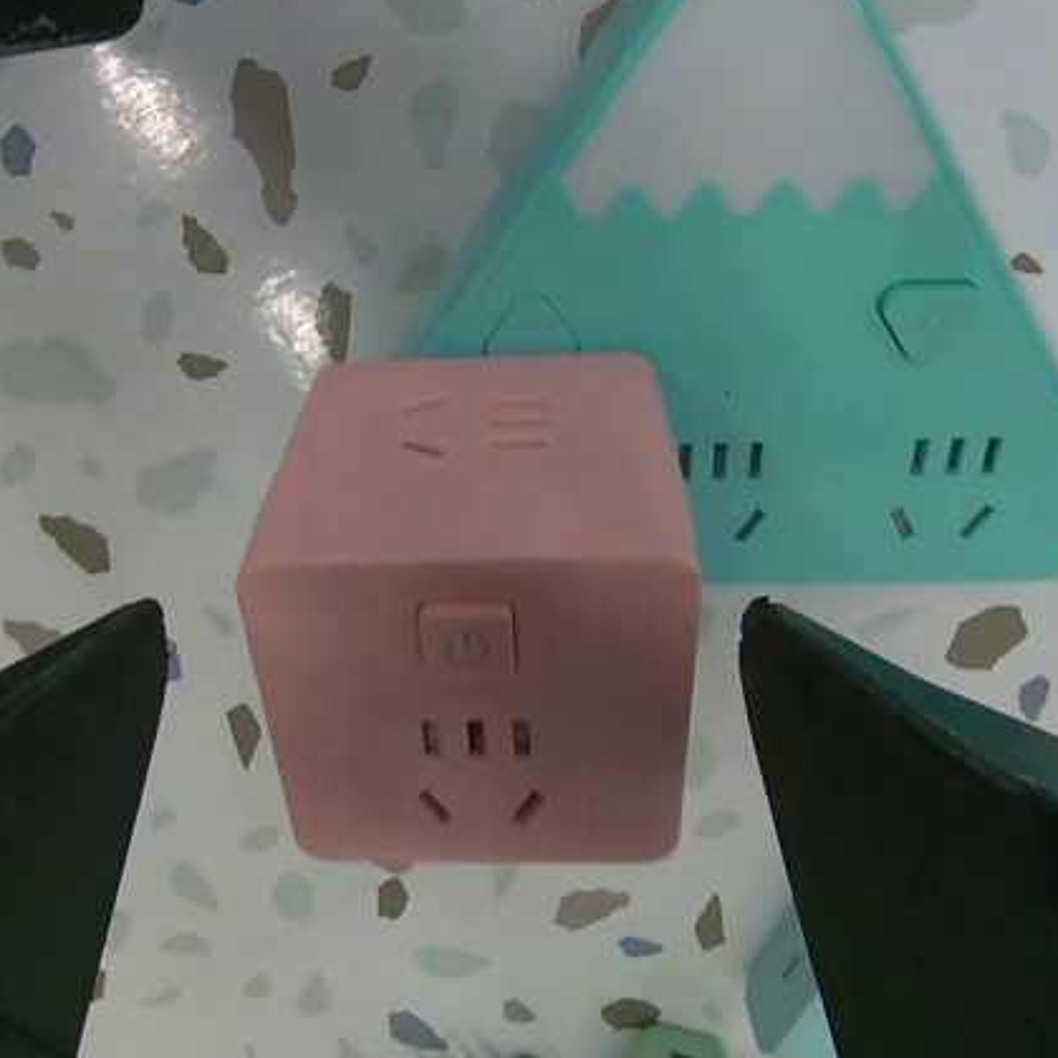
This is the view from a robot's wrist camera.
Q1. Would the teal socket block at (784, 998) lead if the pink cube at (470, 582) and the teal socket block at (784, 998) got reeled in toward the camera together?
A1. No

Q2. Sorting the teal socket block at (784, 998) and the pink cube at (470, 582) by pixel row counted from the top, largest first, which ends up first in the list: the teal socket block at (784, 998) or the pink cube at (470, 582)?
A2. The teal socket block

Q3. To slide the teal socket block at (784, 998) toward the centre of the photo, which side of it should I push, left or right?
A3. Right

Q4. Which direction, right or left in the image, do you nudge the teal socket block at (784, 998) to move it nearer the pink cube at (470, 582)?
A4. Left

